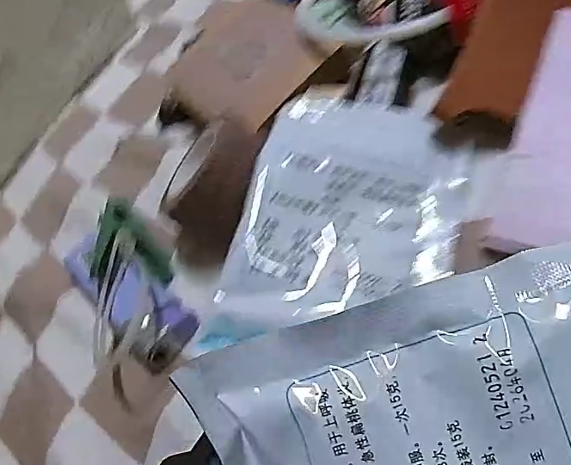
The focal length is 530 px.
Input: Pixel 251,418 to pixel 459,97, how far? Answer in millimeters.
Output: 117 mm
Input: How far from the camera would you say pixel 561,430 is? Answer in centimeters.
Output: 8.2 cm
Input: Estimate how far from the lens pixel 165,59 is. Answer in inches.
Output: 11.9 in
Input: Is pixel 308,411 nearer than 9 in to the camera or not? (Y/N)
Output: Y
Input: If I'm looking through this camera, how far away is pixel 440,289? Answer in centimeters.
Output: 9.5 cm
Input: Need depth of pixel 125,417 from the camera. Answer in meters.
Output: 0.164 m
